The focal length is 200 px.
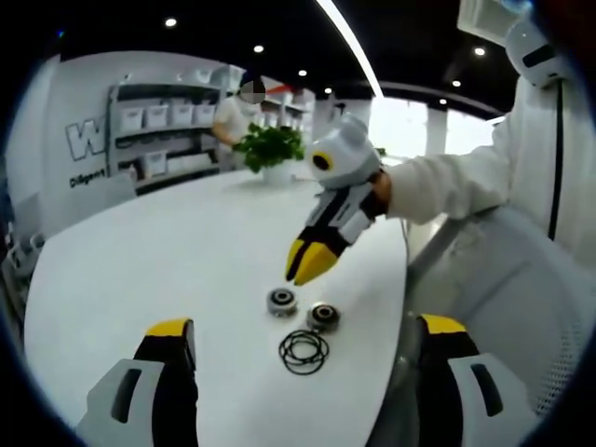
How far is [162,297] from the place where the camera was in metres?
0.24

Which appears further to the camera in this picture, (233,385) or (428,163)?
(428,163)

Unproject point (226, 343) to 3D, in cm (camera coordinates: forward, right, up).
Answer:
(19.2, -8.9, -13.4)

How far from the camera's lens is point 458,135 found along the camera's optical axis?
11.434 ft

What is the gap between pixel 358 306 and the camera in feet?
0.85

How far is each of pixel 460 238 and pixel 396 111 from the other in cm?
539.4

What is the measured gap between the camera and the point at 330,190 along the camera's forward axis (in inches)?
10.20

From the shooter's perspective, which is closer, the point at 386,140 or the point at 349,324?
the point at 349,324

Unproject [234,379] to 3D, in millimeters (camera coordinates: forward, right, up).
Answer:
(150, -70, -154)

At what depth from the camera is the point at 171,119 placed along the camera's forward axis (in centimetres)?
156.5

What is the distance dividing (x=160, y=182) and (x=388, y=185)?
2698mm

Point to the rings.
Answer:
(304, 350)

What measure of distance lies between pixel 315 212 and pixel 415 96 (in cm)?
568.3

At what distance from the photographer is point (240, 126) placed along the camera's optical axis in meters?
1.39

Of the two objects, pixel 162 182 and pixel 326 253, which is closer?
pixel 326 253

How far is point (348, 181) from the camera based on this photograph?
22.6cm

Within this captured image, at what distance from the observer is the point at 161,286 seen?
259 mm

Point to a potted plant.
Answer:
[271, 148]

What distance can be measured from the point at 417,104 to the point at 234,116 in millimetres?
4890
